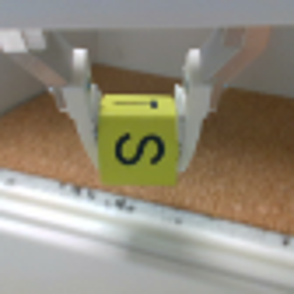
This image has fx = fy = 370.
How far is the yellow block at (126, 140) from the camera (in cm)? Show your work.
Actual size ≈ 3.5 cm
Edge pixels: (99, 140), (176, 140)
Size in pixels = 176 - 99 = 77 px
Distance from the camera = focal length * actual size / size in pixels = 370 * 3.5 / 77 = 16.8 cm
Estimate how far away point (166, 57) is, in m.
0.504
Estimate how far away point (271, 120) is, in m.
0.390
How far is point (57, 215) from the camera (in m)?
0.230
